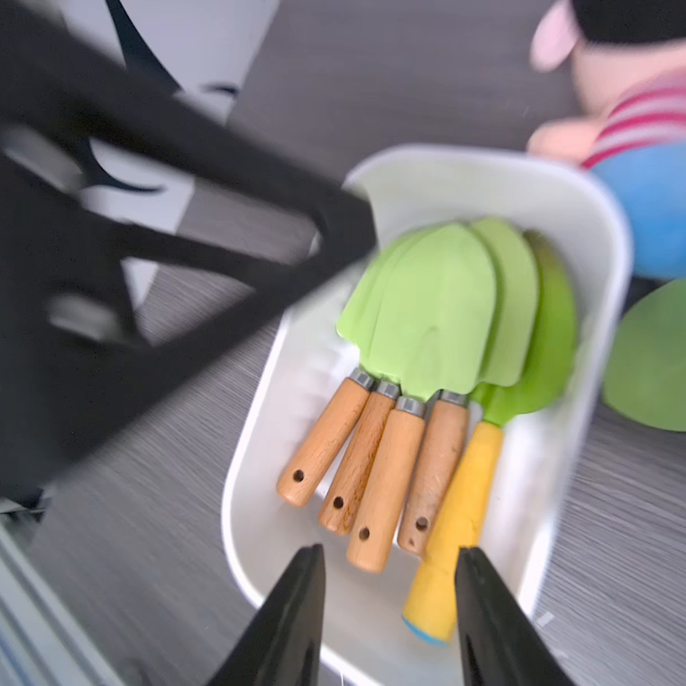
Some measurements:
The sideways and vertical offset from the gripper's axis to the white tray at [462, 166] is 3.4 centimetres to the right and 7.6 centimetres up.
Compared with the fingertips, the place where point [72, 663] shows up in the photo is lower.
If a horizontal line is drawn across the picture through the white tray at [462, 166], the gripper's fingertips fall below it.
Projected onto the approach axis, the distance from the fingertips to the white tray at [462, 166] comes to 16.8 centimetres.
